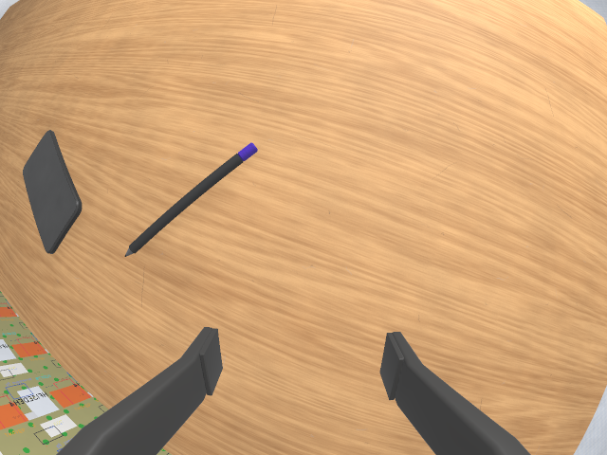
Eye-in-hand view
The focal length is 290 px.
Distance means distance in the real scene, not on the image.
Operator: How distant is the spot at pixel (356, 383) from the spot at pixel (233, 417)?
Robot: 94mm
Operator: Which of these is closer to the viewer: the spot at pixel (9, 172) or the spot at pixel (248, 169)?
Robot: The spot at pixel (248, 169)
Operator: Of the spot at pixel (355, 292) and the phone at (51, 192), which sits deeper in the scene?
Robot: The phone at (51, 192)
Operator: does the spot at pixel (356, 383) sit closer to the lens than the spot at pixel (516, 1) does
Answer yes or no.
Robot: Yes
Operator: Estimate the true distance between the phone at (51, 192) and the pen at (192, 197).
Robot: 189mm
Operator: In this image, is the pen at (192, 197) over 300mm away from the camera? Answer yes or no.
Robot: No
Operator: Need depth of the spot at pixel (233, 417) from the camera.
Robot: 181mm
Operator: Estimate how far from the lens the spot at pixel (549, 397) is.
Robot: 148mm
